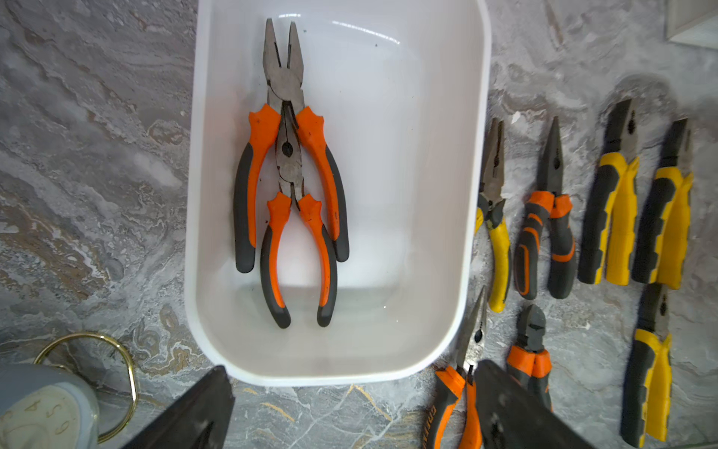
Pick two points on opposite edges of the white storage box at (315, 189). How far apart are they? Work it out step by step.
Real size ~ 16.2 cm
Edges: (189, 184), (476, 197)
Size in the image = sqrt((476 - 189)**2 + (197 - 184)**2) = 287 px
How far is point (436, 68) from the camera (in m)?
0.193
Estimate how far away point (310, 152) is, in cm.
19.0
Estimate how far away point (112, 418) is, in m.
0.179
